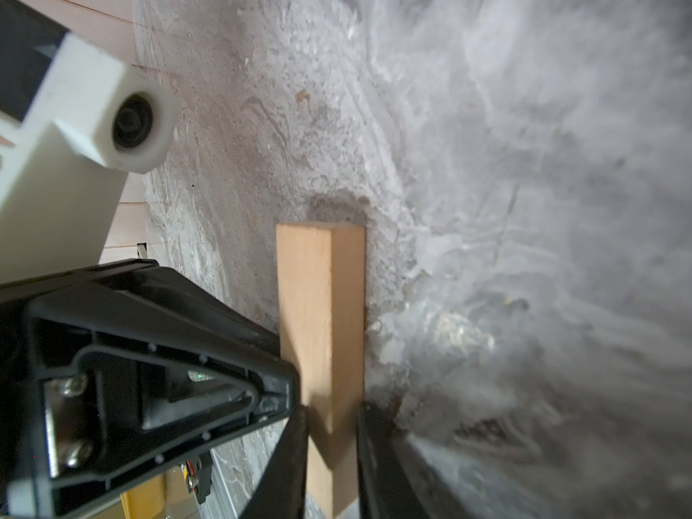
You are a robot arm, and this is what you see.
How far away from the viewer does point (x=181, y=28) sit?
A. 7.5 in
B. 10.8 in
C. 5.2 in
A
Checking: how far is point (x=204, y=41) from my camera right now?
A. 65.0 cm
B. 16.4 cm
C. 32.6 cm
B
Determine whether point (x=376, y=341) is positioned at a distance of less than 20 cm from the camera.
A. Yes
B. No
A
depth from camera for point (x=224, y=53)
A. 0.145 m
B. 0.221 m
A
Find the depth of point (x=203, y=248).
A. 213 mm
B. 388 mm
A
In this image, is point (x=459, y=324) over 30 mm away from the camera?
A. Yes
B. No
A
